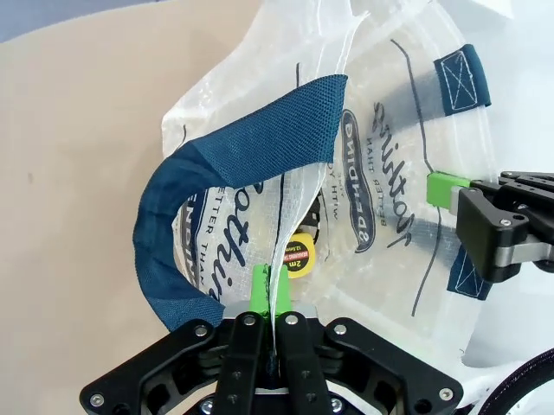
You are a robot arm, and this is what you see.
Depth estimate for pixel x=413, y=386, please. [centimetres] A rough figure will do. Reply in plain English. Pixel x=413, y=386 is at a depth of 7 centimeters.
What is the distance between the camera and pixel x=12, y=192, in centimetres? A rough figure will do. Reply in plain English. The distance between the lens and pixel x=12, y=192 is 29 centimeters.
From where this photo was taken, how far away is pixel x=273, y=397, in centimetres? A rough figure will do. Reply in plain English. Pixel x=273, y=397 lies at roughly 8 centimeters from the camera.
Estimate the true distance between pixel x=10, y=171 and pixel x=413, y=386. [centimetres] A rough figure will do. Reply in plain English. Pixel x=10, y=171 and pixel x=413, y=386 sit about 42 centimeters from each other.
